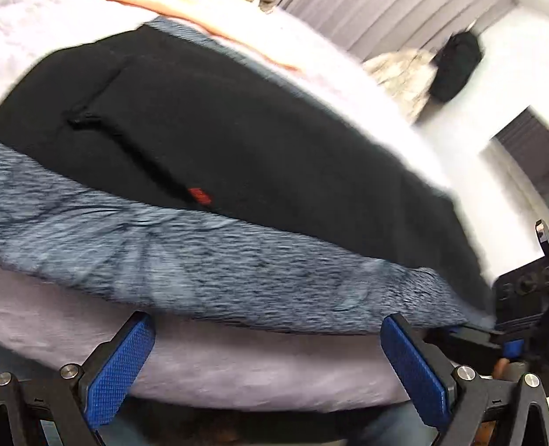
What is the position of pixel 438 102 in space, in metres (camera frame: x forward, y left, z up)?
(1.720, -1.292, 0.962)

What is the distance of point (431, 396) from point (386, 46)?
234.6 centimetres

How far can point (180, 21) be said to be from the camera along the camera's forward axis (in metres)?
0.299

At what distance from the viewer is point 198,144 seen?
0.149 metres

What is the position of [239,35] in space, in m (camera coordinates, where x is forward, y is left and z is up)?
(0.365, 0.054, 0.305)

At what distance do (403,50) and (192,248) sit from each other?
236.8cm

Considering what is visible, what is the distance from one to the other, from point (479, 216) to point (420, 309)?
161.8cm

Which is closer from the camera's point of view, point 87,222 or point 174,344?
point 87,222

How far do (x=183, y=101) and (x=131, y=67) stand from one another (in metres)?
0.049

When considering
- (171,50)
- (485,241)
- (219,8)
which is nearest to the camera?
(171,50)

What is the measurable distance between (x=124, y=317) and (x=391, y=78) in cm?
226.4

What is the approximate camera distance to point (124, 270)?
9.6cm

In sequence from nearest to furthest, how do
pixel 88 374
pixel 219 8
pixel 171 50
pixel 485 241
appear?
pixel 88 374, pixel 171 50, pixel 219 8, pixel 485 241

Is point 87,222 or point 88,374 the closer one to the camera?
point 88,374

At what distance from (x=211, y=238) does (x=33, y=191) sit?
0.090 meters

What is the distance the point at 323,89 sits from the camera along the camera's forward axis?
1.453ft

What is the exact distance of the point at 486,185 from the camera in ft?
4.252

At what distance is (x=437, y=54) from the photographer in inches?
58.44

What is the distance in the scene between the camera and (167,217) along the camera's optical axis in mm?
118

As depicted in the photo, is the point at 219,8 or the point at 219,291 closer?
the point at 219,291

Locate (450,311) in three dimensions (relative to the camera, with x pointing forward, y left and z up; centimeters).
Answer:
(15.4, -12.3, -6.0)

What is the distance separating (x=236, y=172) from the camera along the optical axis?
155 mm

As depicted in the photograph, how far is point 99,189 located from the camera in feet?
0.347
